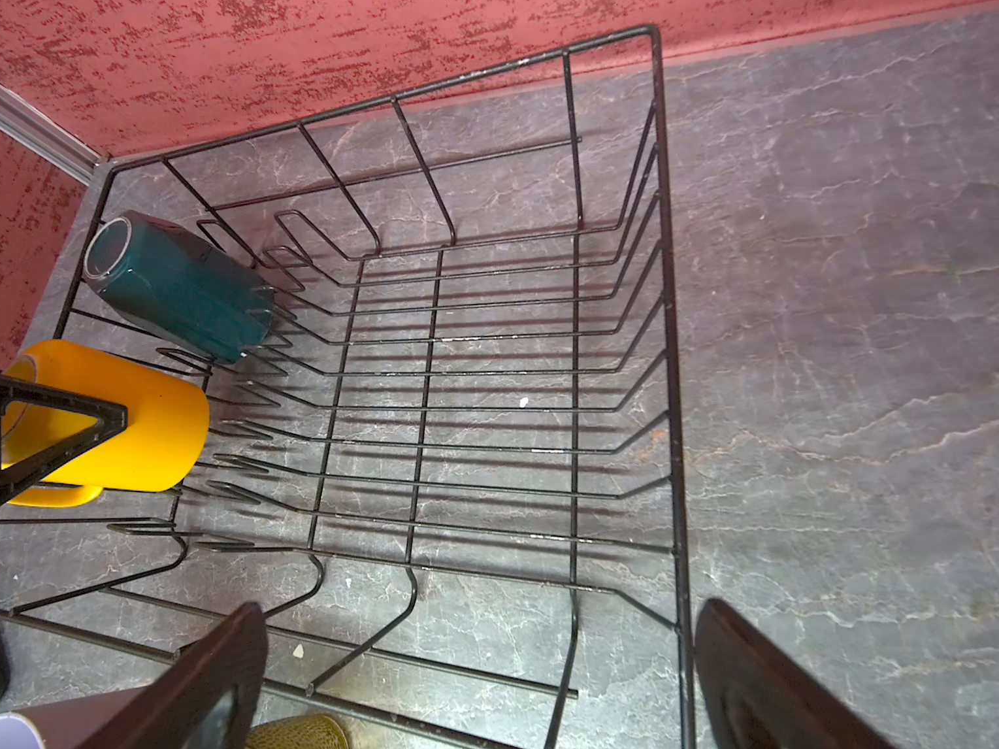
<question>Of the dish rack at (431,491) and the yellow mug at (148,458), which do my fingertips lie closer to?</question>
<answer>Closest is the dish rack.</answer>
